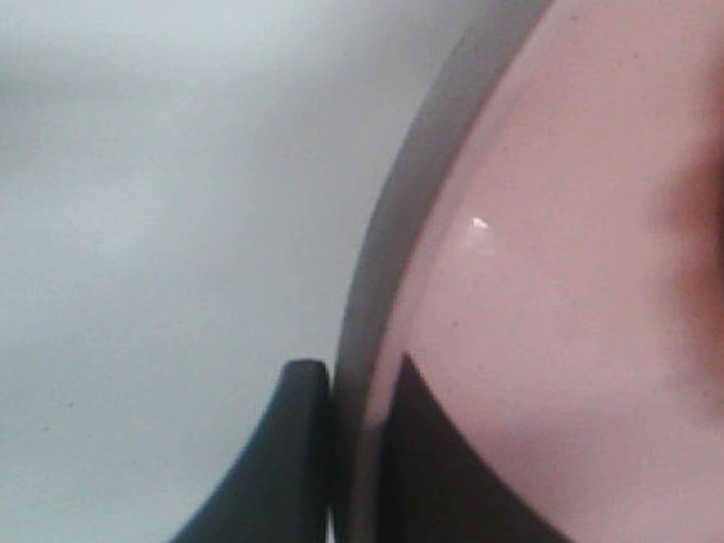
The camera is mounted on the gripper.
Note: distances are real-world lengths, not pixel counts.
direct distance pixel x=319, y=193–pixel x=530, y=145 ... 0.10 m
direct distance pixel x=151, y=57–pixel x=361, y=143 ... 0.06 m
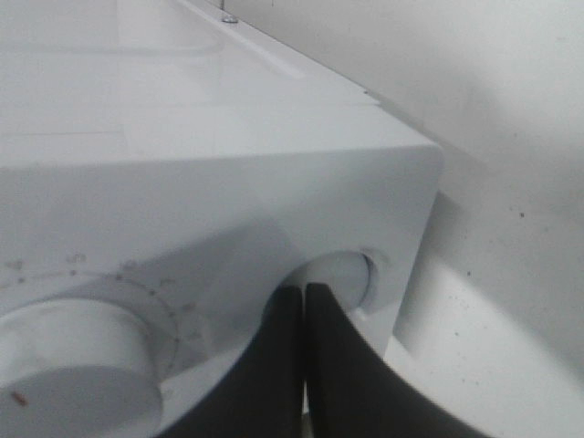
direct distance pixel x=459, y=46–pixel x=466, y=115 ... 0.02 m
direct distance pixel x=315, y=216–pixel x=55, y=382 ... 0.06 m
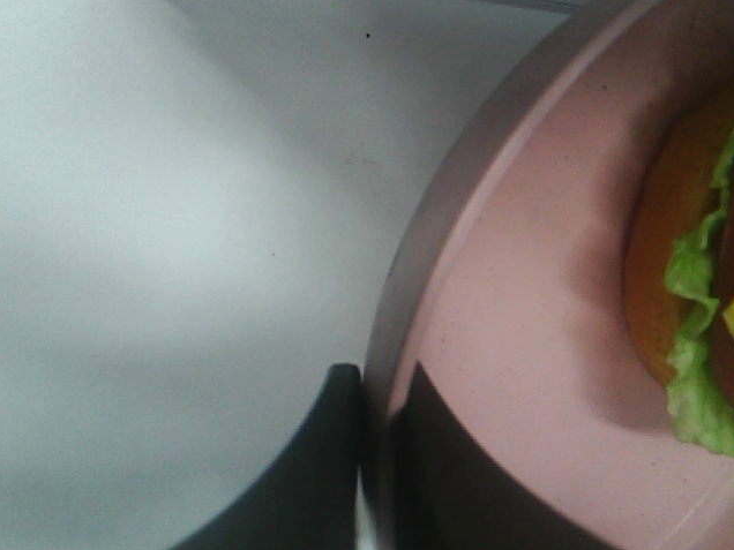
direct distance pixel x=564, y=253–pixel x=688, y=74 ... 0.05 m
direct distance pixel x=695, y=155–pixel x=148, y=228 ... 0.15 m
